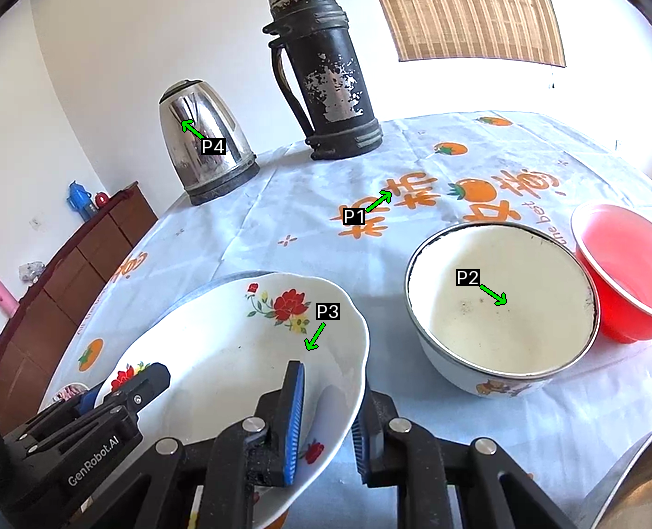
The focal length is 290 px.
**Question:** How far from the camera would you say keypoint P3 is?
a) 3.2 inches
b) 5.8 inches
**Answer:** b

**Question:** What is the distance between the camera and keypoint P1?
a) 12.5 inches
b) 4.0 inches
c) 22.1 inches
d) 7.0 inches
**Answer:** a

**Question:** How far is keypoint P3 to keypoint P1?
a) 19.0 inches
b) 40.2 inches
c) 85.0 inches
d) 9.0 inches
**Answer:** d

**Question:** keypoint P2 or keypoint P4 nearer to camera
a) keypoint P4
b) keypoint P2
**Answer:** b

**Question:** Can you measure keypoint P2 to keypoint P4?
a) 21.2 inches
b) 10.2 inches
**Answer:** a

